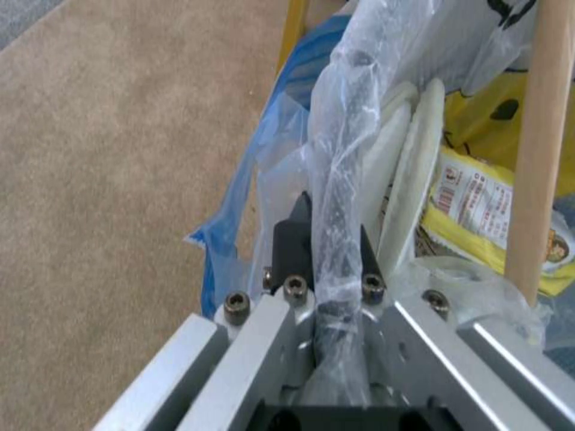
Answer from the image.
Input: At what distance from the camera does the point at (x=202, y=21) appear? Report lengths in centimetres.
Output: 79.7 centimetres
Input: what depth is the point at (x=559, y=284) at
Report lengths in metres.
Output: 0.173 metres
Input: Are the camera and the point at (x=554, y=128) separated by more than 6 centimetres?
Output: Yes
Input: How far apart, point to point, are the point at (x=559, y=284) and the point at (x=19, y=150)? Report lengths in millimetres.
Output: 700 millimetres
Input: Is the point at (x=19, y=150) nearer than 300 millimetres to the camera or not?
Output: No
